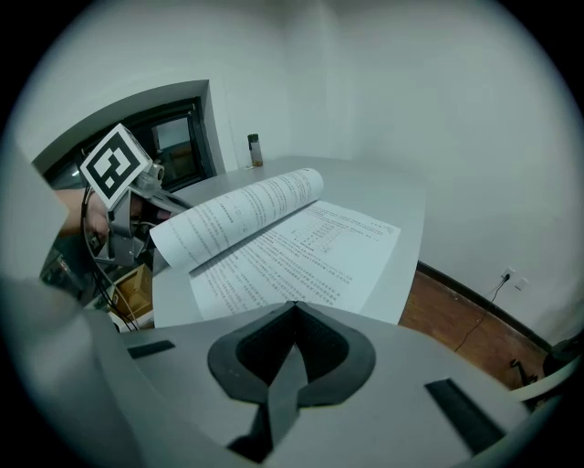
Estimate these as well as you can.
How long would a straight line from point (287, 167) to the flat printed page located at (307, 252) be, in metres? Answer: Straight line: 0.601 meters.
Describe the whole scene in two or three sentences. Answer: A fisheye view from a gripper shows a pale table in a white-walled room, with printed pages on it, one of them curling over. A small dark-topped container stands near the far edge of the table, and a device bearing a black-and-white marker is on the left in front of a dark-framed window. To the right, a cord hangs from a wall outlet above a reddish-brown floor.
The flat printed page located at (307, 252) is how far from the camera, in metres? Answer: Approximately 0.177 meters.
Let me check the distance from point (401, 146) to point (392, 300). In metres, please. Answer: It comes to 1.032 meters.
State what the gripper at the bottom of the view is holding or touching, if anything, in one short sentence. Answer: The gripper does not appear to be holding anything.
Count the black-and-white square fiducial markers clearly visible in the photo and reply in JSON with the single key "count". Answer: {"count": 1}
